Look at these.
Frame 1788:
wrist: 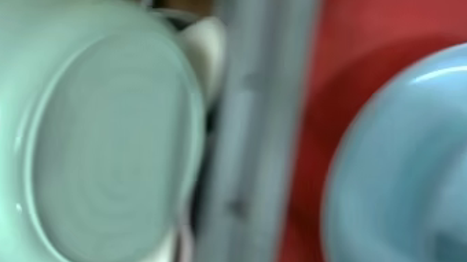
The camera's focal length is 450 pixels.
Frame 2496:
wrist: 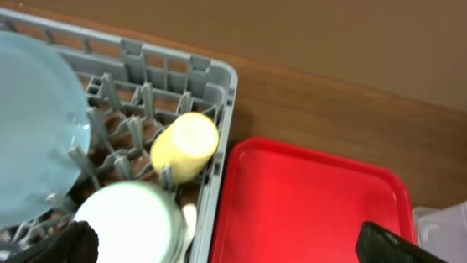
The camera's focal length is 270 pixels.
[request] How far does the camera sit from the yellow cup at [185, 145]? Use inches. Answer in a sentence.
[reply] That's 11.9 in.
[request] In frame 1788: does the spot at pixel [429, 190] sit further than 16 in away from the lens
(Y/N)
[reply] N
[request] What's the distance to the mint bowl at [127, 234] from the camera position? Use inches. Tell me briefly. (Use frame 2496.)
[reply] 10.2 in or so.
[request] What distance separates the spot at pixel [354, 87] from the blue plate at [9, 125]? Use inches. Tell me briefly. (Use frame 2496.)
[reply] Best guess: 21.5 in.
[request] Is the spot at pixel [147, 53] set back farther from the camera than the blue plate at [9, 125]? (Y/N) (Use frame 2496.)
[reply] Y
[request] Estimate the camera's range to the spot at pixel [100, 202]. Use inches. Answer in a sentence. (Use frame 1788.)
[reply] I'd say 5.7 in.
